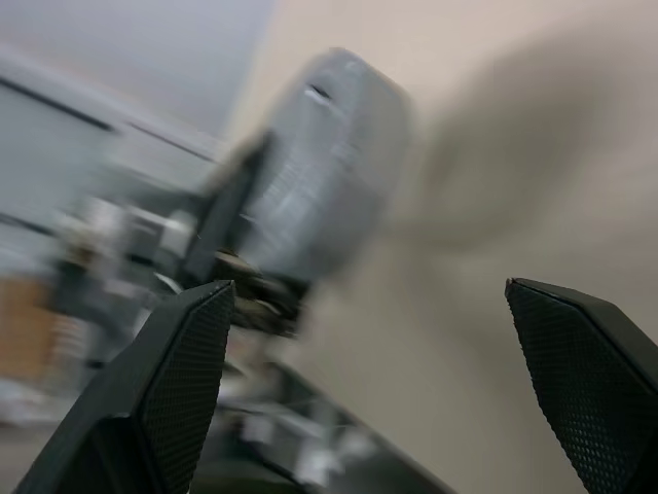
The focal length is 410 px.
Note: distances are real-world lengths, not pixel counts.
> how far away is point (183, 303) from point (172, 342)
about 1.2 cm
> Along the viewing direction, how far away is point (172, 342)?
about 6.7 cm
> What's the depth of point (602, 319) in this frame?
about 7.1 cm
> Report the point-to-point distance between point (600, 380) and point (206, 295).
about 7.3 cm
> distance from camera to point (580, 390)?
about 7.3 cm
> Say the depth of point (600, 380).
about 6.7 cm
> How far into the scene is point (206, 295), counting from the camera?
about 8.3 cm
